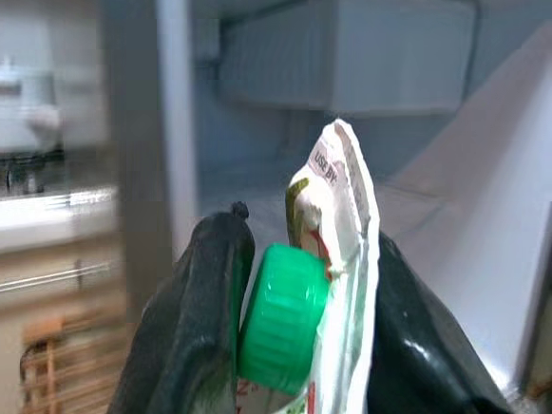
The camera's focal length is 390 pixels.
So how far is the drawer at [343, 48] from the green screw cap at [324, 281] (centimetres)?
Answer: 28.4 centimetres
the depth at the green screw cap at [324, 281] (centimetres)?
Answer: 7.7 centimetres
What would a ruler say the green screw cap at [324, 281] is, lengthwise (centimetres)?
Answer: 2.7 centimetres
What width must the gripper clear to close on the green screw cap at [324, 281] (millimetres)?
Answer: 14 millimetres
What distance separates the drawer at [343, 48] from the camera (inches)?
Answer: 12.5 inches
